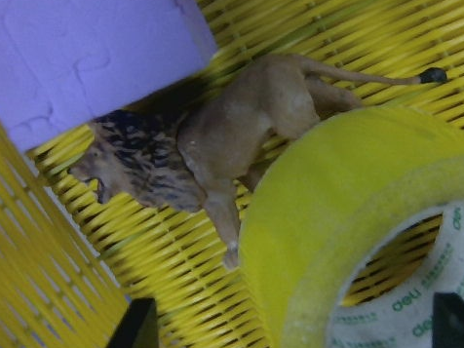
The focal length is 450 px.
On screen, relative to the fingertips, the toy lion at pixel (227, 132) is higher.
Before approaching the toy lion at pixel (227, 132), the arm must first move 0.9in to the left and 2.4in up.
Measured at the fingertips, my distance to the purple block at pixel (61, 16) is 4.7in.
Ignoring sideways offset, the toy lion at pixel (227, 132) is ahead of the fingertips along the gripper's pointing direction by 0.3in.
